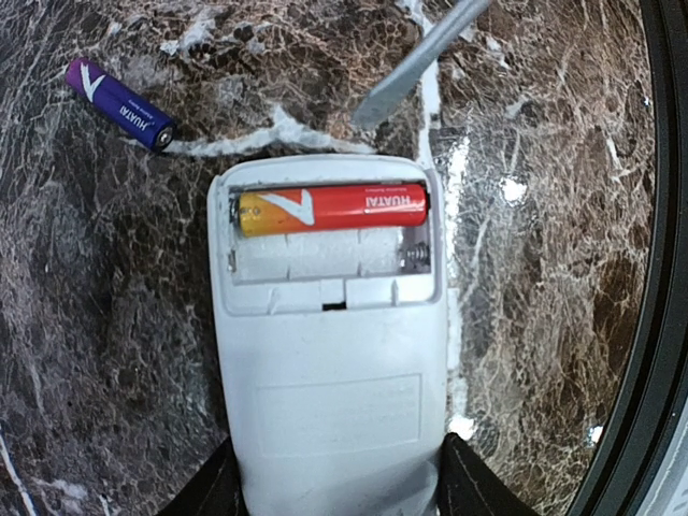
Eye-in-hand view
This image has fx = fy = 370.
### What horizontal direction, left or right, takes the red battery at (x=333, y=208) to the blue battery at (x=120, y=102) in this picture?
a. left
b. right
a.

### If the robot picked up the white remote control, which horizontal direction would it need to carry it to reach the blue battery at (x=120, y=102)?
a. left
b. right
a.

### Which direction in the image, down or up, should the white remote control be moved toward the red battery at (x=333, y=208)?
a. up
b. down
a.

